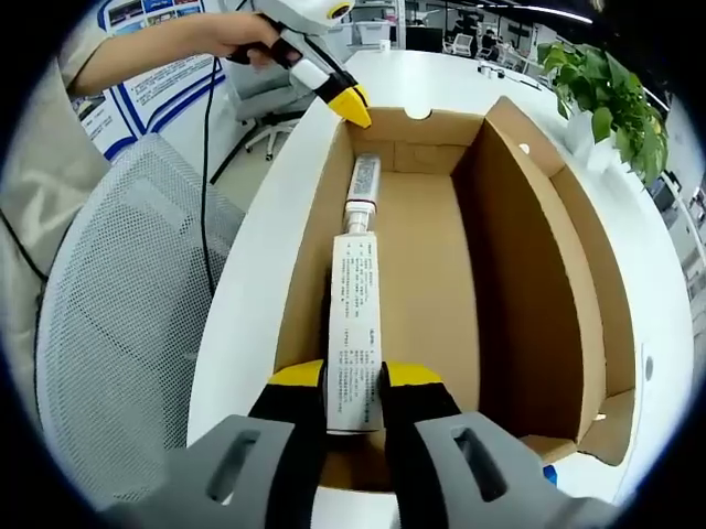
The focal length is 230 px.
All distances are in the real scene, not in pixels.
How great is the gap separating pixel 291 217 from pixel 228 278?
0.311ft

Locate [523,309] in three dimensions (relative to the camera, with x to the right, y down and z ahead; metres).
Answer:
(0.120, 0.034, 0.130)

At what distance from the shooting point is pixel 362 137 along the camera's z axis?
22.7cm

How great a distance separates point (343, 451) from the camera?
0.124 meters

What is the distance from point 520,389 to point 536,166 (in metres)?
0.255

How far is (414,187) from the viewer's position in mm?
250

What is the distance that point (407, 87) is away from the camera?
463 mm

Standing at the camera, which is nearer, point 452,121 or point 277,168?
point 452,121

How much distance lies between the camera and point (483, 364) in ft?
0.491

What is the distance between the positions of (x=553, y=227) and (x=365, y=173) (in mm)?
179

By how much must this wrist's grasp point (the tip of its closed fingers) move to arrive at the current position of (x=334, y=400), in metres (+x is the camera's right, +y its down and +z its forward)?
(-0.021, 0.013, -0.029)

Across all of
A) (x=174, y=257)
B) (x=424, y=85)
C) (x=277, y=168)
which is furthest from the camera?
(x=424, y=85)

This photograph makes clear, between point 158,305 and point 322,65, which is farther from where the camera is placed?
point 158,305

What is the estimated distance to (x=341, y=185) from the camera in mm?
199

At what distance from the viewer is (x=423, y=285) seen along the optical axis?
0.190 meters

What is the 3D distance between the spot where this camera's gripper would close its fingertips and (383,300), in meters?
0.065

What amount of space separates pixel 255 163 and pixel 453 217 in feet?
5.899

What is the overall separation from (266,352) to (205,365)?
69 mm

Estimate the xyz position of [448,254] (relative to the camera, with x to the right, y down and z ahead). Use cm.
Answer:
(8.7, -0.6, 20.3)

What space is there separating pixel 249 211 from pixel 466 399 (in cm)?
29.6

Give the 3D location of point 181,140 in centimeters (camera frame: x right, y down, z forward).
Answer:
(-120.6, -83.9, 112.6)

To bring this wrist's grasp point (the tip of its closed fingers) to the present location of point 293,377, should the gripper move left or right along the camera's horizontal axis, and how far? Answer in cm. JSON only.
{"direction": "left", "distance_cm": 3.8}

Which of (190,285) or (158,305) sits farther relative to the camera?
(190,285)

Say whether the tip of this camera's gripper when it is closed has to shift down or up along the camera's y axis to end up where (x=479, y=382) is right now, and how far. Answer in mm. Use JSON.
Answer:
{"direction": "down", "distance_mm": 39}

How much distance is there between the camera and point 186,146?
119.1 centimetres

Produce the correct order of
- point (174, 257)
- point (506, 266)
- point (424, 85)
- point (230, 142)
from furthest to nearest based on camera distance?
point (230, 142) → point (424, 85) → point (174, 257) → point (506, 266)

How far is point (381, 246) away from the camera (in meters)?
0.214
